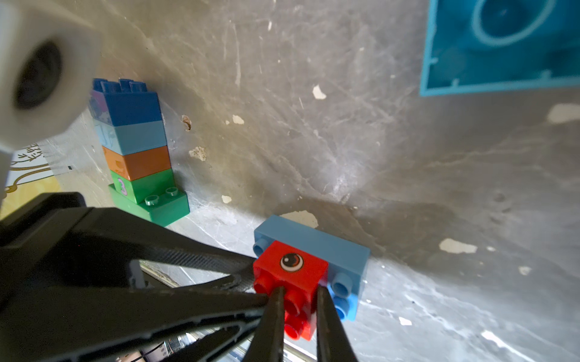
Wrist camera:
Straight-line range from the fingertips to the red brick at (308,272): sixteen millimetres.
